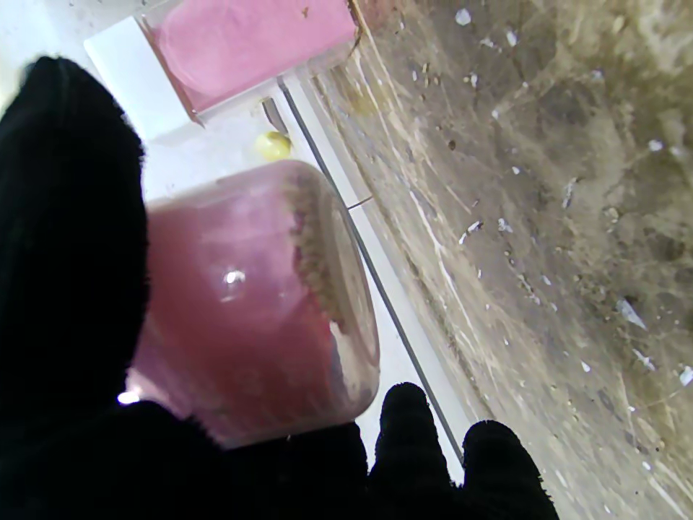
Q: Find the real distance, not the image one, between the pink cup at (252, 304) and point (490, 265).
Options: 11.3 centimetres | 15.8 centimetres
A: 15.8 centimetres
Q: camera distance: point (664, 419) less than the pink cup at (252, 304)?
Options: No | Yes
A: No
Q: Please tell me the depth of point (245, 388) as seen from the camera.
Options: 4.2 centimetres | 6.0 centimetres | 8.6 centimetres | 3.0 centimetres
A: 8.6 centimetres
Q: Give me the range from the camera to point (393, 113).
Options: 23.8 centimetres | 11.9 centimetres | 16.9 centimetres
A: 23.8 centimetres
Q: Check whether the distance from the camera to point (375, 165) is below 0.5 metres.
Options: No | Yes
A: Yes
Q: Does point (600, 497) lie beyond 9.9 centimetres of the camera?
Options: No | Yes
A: Yes
